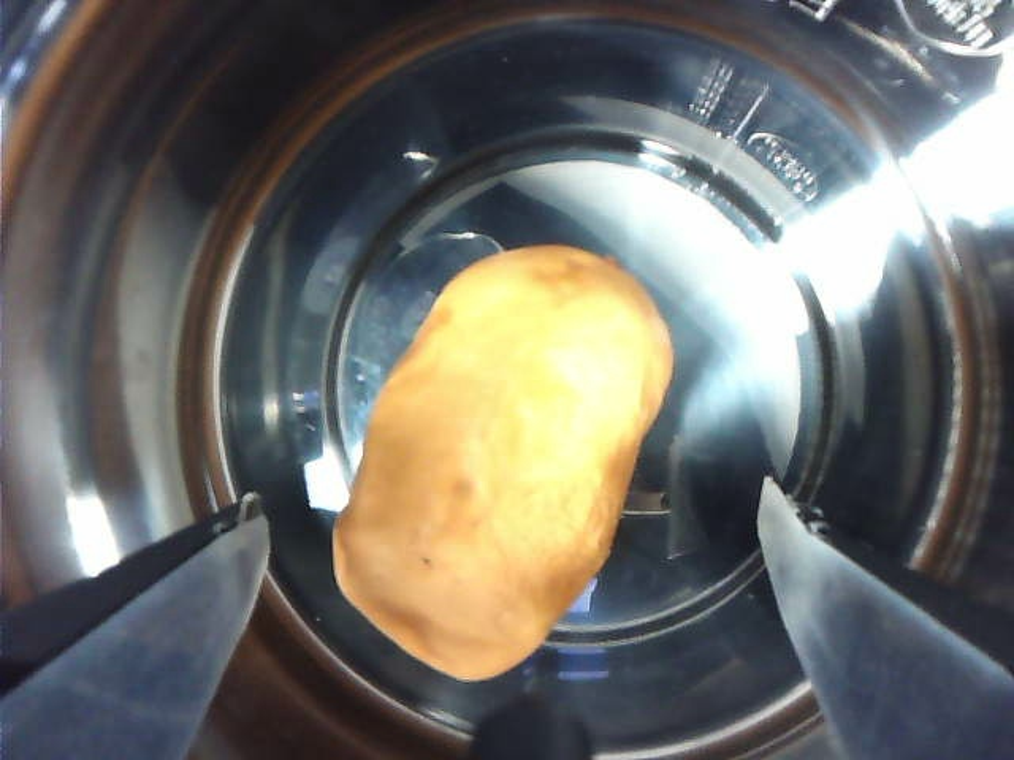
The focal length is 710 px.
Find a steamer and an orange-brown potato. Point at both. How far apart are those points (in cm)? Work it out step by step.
Steamer: pixel (143, 317), depth ≈ 16.3 cm
Orange-brown potato: pixel (509, 458), depth ≈ 12.4 cm
Gap across the image ≈ 8.8 cm
Depth gap = 16.3 - 12.4 = 3.9 cm
Distance = √(gap across the image² + depth gap²) = √(8.8² + 3.9²) = 9.6 cm
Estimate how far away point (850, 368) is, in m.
0.187
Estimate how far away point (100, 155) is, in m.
0.136
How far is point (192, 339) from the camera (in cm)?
18.0
